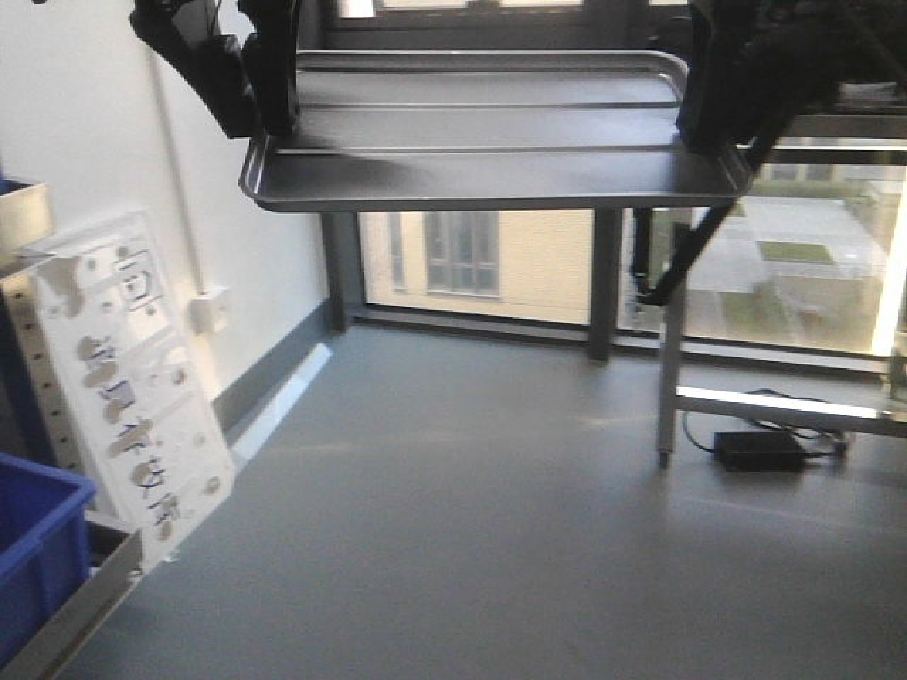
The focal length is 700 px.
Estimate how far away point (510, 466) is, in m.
1.599
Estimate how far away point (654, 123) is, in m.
0.374
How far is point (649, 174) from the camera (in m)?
0.339
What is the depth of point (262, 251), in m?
2.053
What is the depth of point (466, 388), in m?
1.945
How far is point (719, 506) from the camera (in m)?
1.445
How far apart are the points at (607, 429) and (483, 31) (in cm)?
109.2
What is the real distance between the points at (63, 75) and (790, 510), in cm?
165.6
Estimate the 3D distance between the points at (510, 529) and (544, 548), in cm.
8.8
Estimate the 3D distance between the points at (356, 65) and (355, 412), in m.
1.504
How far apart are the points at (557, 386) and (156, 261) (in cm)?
108.6
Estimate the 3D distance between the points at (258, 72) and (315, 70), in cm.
8.9
